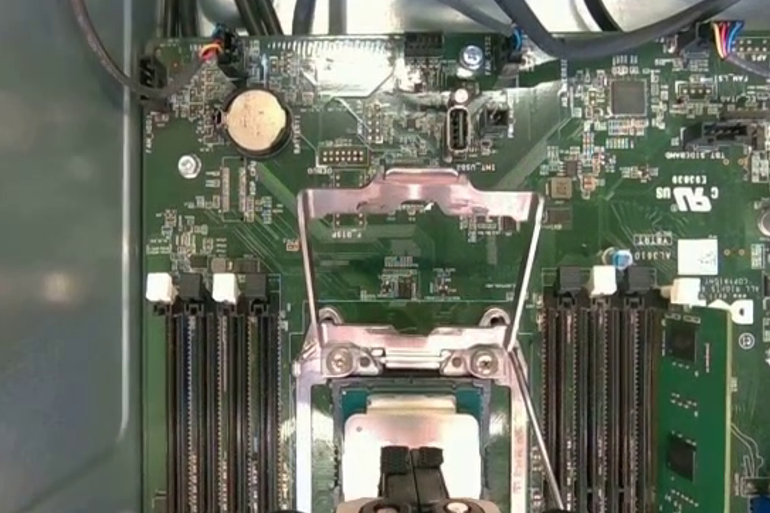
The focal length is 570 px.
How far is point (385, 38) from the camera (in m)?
0.19
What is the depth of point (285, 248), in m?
0.19
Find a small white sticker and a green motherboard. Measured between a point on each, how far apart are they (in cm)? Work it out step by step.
Small white sticker: pixel (696, 254), depth ≈ 18.3 cm
Green motherboard: pixel (677, 309), depth ≈ 16.7 cm
Gap across the image ≈ 2.2 cm
Depth gap = 18.3 - 16.7 = 1.6 cm
Total distance = √(gap across the image² + depth gap²) = √(2.2² + 1.6²) = 2.7 cm
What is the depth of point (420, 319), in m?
0.19
